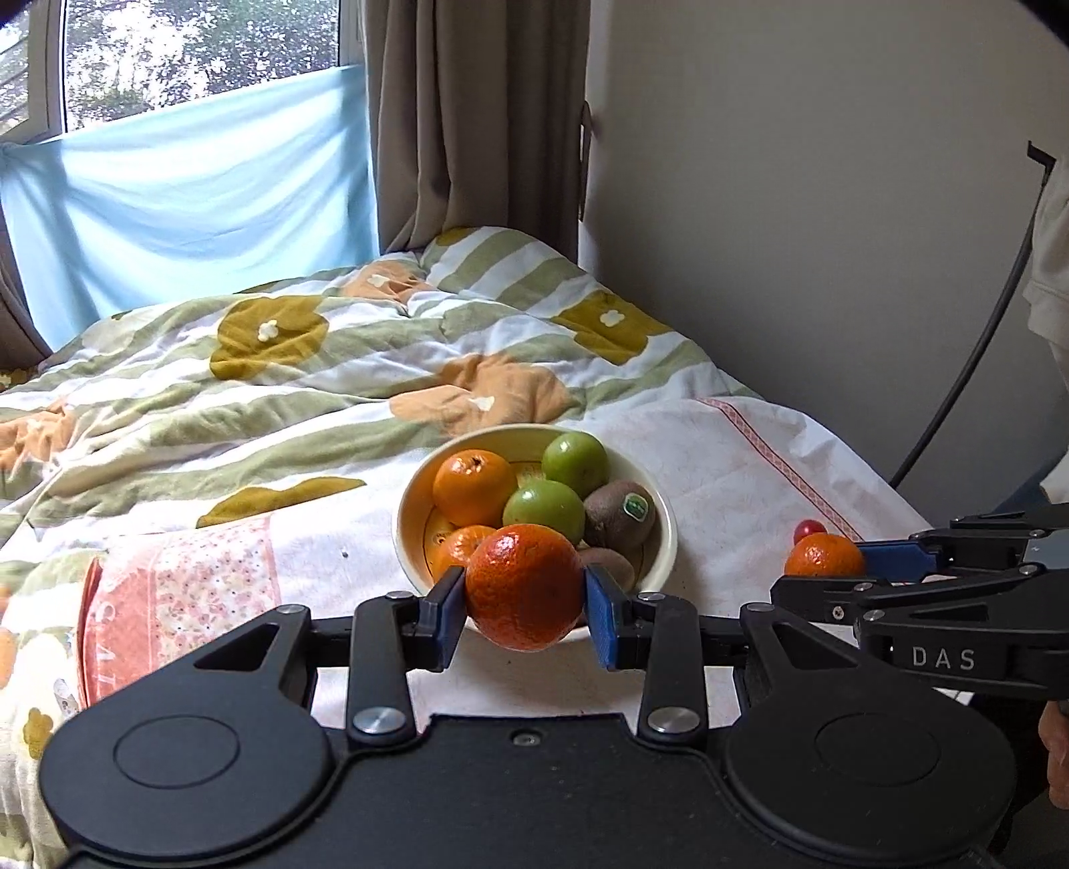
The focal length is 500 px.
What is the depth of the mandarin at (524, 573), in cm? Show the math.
Physical size ≈ 3.6 cm
Edges: (524, 524), (524, 650)
Size in the image = 650 − 524 = 126 px
Distance = focal length × physical size / size in the image = 500 × 3.6 / 126 = 14.3 cm
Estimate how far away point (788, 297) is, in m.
0.889
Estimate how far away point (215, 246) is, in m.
1.139
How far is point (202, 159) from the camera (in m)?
0.969
